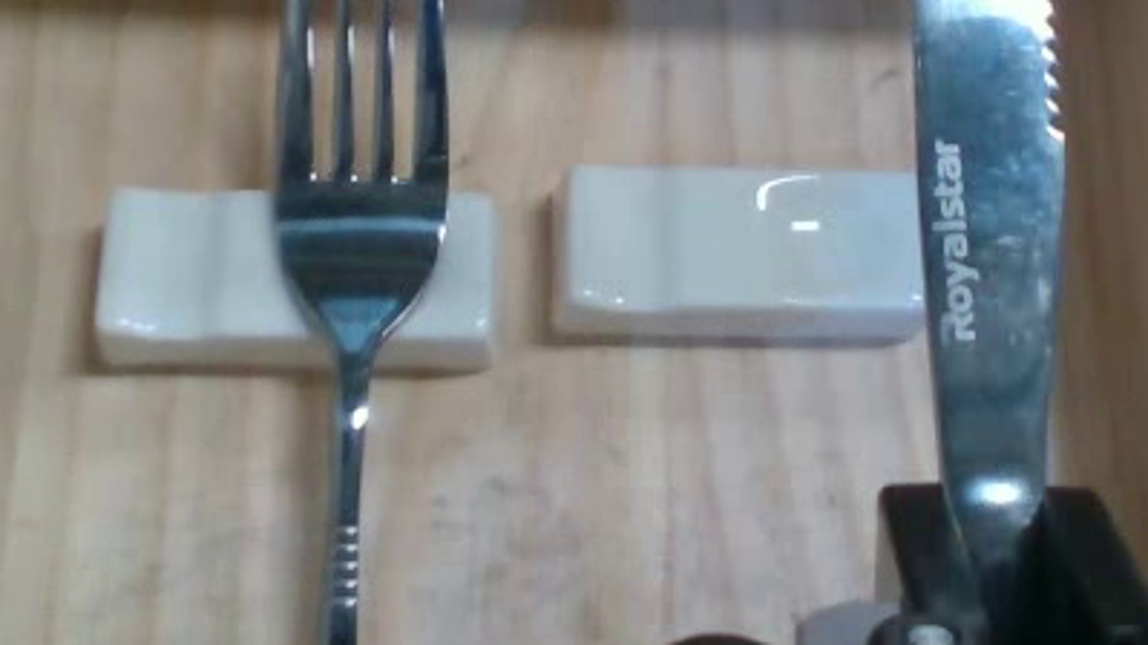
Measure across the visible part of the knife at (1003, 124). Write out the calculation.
Physical size ~ 1.4 cm
Endpoints: (916, 125), (1054, 124)
Size in pixels = sqrt((1054 - 916)**2 + (125 - 124)**2) = 138 px
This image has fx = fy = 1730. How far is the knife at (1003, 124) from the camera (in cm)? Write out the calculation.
Distance from the camera = focal length * physical size / size in pixels = 1730 * 1.4 / 138 = 17.6 cm
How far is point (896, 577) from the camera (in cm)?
16.5
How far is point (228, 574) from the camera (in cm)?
32.7
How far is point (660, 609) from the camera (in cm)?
33.4
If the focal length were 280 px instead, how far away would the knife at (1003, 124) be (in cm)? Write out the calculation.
Distance from the camera = focal length * physical size / size in pixels = 280 * 1.4 / 138 = 2.8 cm
